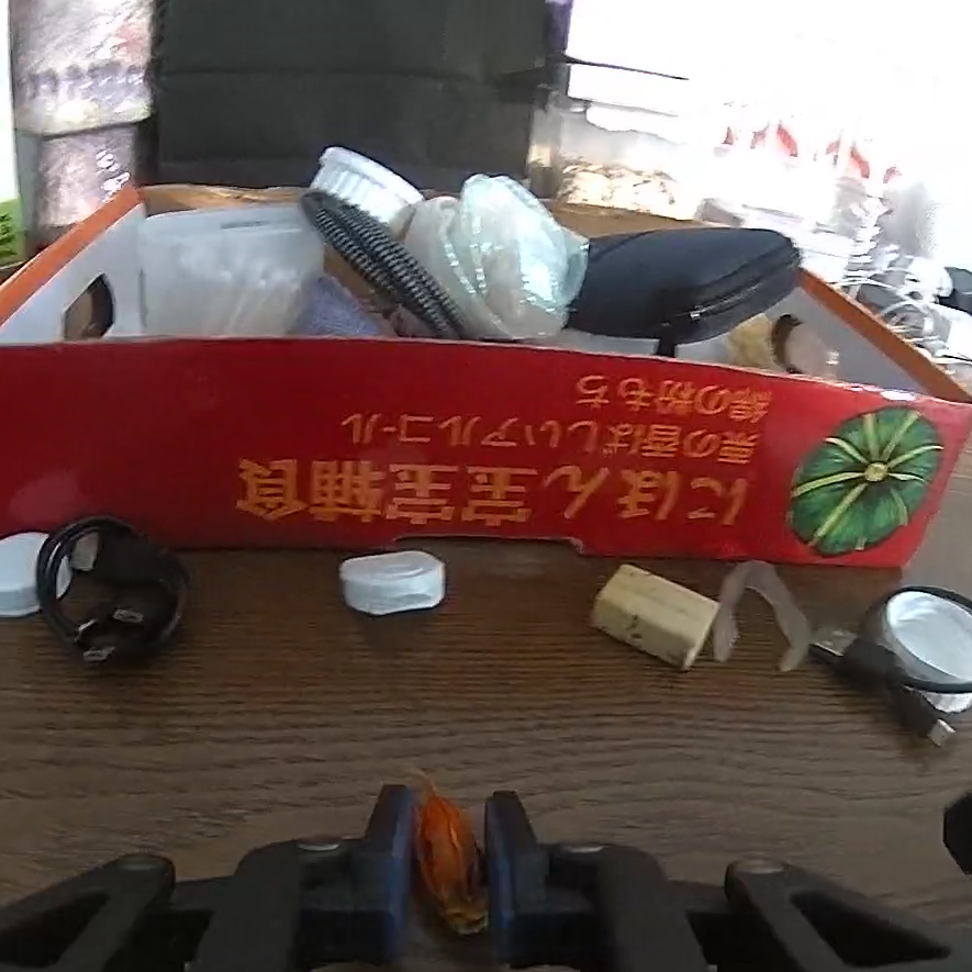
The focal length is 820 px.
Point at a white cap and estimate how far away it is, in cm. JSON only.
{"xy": [8, 565], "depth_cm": 21.5}
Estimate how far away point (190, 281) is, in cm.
25.4
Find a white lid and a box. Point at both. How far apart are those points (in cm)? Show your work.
White lid: pixel (380, 584), depth: about 21.8 cm
Box: pixel (203, 440), depth: about 21.8 cm
Offset in the image plane: about 6.4 cm
Depth offset = 21.8 - 21.8 = 0.0 cm
Distance = sqrt(offset in the image plane^2 + depth offset^2) = sqrt(6.4^2 + 0.0^2) = 6.4 cm
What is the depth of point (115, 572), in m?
0.219
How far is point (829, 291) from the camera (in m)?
0.320
